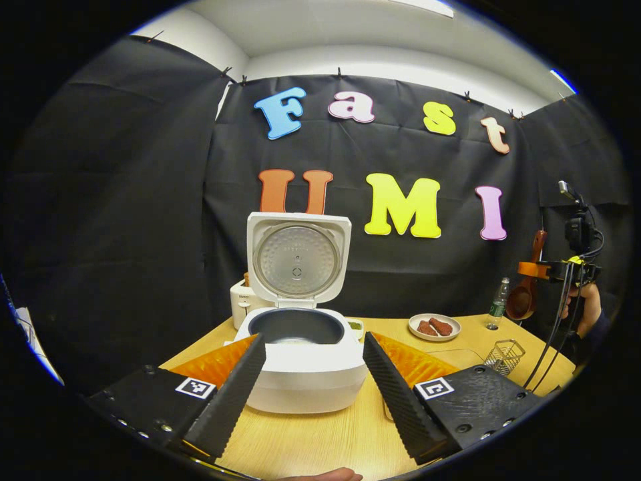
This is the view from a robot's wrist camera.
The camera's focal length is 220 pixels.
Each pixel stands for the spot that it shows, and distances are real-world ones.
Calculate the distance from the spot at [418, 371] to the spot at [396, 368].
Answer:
1.2cm
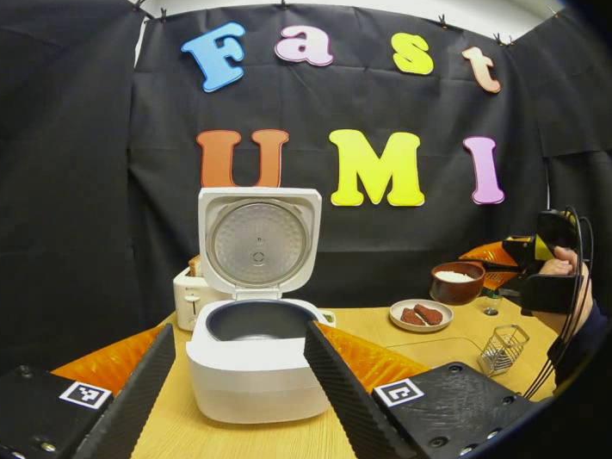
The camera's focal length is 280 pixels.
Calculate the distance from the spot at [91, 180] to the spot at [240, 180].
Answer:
49.9cm
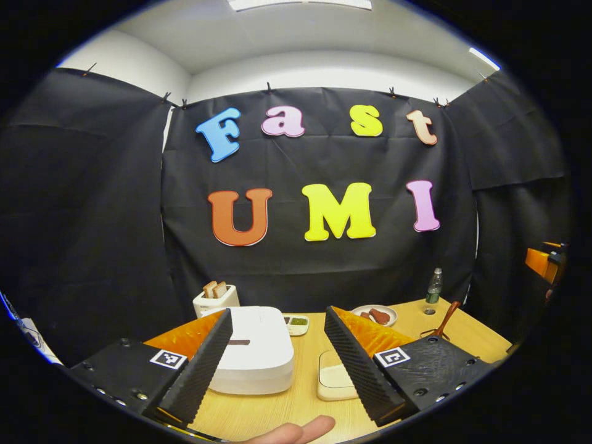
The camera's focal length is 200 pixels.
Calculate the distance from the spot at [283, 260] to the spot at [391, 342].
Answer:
84.3cm
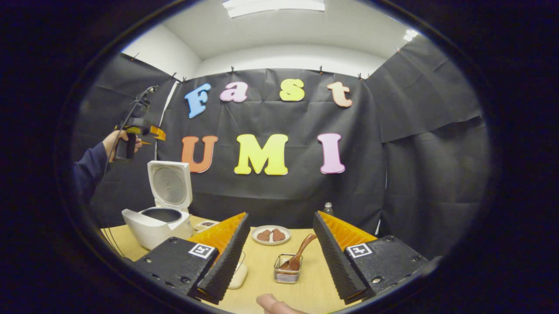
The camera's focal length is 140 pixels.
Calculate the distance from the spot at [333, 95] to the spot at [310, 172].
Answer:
70.8cm
